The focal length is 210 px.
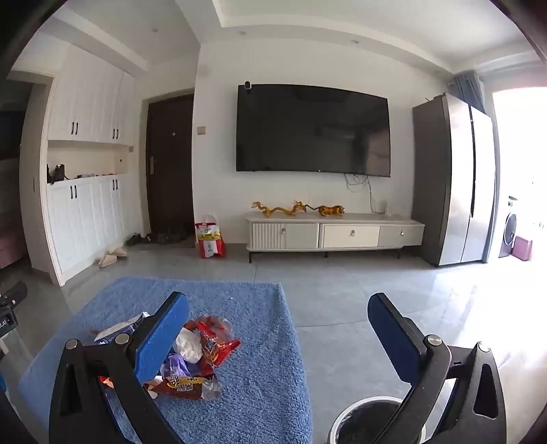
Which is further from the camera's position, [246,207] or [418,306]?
[246,207]

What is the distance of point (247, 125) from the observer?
5.904 ft

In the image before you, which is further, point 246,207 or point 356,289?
point 246,207

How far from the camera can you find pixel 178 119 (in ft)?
7.802

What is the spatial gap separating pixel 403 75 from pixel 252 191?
2.312 metres

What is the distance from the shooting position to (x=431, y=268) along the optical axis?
5.451 ft

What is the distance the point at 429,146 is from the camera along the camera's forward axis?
5.396 feet

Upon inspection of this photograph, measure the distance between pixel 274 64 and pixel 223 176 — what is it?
1330mm

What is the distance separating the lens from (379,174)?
194.2 centimetres

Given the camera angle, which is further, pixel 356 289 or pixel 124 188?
pixel 124 188

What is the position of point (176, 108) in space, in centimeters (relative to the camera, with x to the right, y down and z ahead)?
(-140.2, -173.4, 232.5)

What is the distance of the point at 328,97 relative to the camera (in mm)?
1739

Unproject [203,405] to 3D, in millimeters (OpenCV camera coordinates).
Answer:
(-114, 265, 231)

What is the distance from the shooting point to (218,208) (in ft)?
6.779

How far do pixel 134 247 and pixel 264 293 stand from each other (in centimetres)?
251.3

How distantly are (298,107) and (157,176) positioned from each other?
2.128 m

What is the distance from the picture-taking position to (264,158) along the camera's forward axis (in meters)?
1.890
